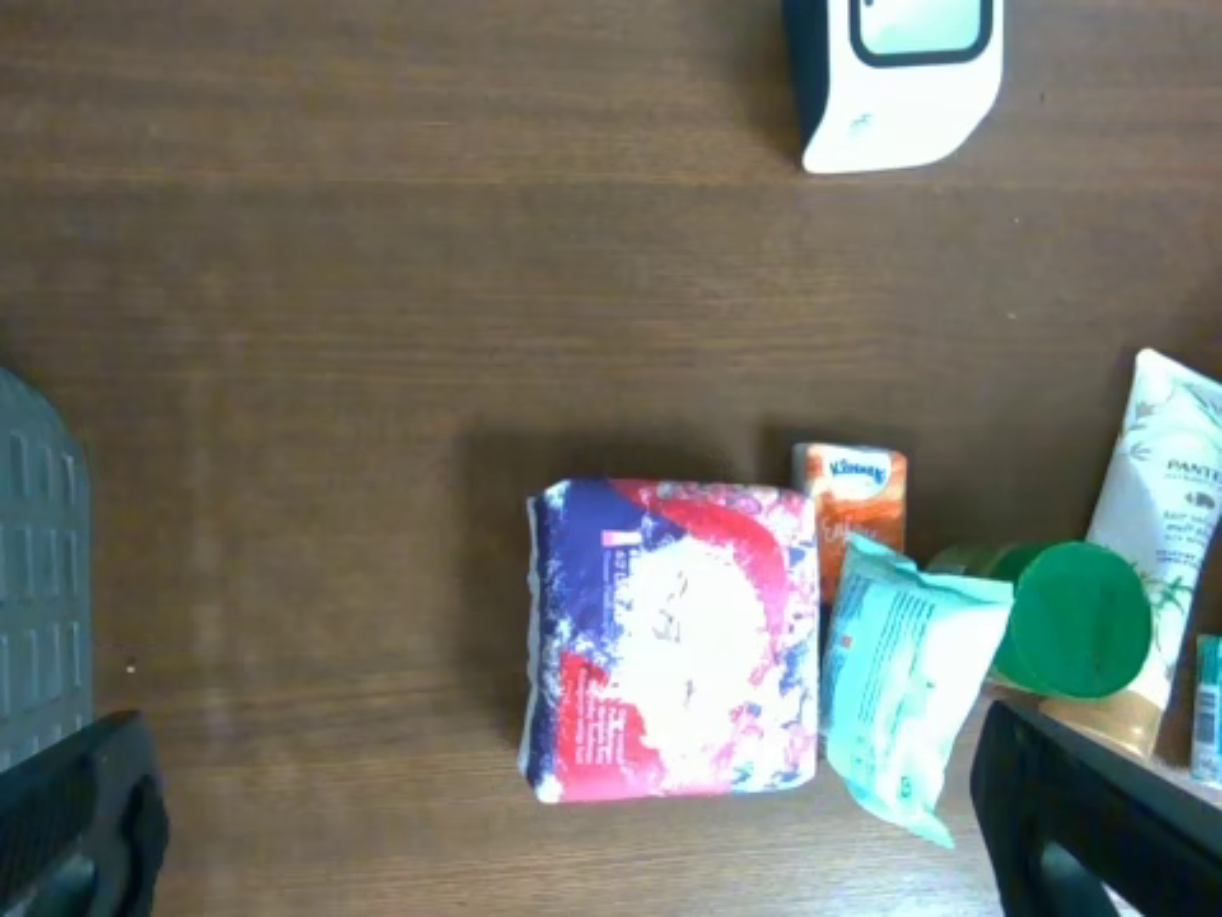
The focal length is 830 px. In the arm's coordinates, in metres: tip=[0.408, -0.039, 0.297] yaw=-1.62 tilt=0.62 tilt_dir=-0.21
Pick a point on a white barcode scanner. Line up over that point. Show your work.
White barcode scanner: pixel (894, 59)
Where the gripper would land: (497, 627)
Offset right in the image ~ 0.178 m
Offset up in the image ~ 0.266 m
Image right, in the arm's axes = (cos(yaw), sin(yaw)) = (cos(-1.62), sin(-1.62)) = (-0.049, -0.999)
Image up, in the arm's axes = (-sin(yaw), cos(yaw)) = (0.999, -0.049)
Move = offset right * image right + offset up * image up = 0.178 * (-0.049, -0.999) + 0.266 * (0.999, -0.049) = (0.257, -0.191) m
Target = tip + move = (0.408, -0.039) + (0.257, -0.191) = (0.665, -0.230) m
Length of the move = sqrt(0.257**2 + (-0.191)**2) = 0.320 m
Already lined up (within 0.02 m)? 0.320 >= 0.02, so no
